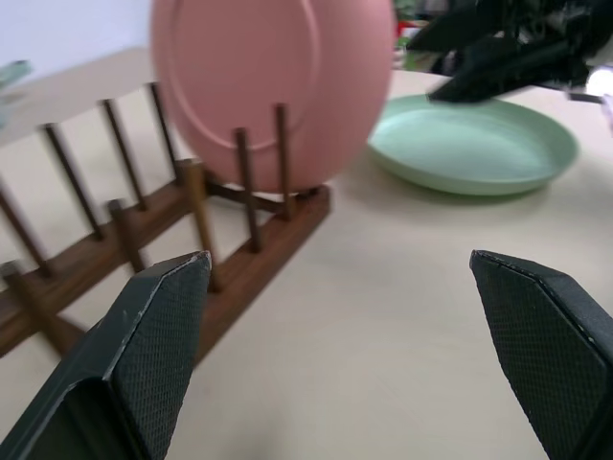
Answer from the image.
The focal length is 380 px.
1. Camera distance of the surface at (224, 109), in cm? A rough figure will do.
Approximately 25 cm
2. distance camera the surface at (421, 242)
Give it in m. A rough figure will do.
Approximately 0.26 m
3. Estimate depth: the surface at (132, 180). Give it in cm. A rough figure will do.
Approximately 25 cm
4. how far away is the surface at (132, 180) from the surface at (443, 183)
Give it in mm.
Approximately 224 mm
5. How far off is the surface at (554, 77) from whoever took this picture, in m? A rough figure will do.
Approximately 0.25 m
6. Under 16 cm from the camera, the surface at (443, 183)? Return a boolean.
False
